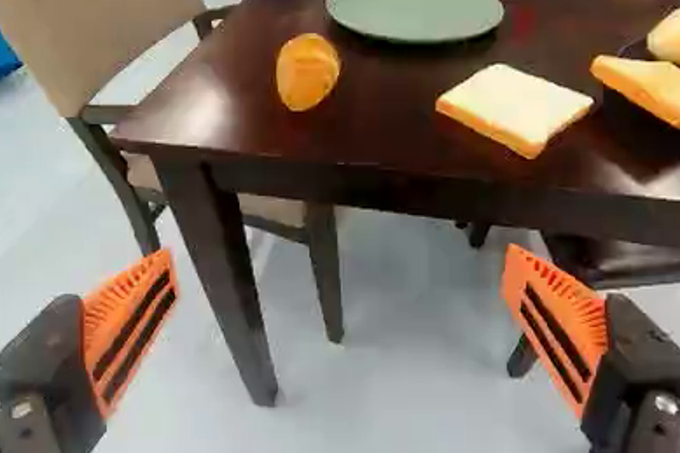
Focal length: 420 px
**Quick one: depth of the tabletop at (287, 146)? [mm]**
382 millimeters.

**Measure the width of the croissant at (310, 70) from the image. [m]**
0.070 meters.

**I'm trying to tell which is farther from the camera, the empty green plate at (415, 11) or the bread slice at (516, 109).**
The empty green plate.

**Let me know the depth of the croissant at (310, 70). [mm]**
421 millimeters.

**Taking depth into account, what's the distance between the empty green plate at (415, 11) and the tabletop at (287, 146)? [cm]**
35.4 centimeters.

